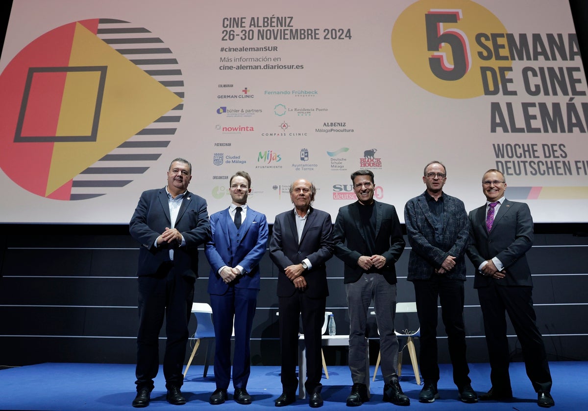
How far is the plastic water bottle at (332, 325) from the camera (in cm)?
410.5
